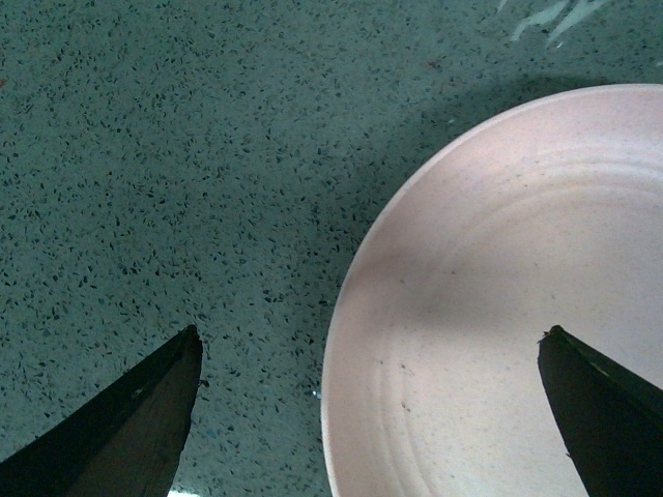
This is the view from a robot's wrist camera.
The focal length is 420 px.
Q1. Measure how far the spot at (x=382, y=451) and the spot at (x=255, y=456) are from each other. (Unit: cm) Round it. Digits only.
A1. 5

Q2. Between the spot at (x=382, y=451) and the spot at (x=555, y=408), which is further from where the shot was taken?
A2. spot at (x=382, y=451)

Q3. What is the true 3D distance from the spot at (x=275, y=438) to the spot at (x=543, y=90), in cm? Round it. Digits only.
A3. 19

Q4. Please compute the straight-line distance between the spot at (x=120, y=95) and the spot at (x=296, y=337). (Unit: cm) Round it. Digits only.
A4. 14

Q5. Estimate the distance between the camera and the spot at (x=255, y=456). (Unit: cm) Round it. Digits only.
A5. 16

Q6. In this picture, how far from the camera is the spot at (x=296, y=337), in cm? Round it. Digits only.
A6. 17

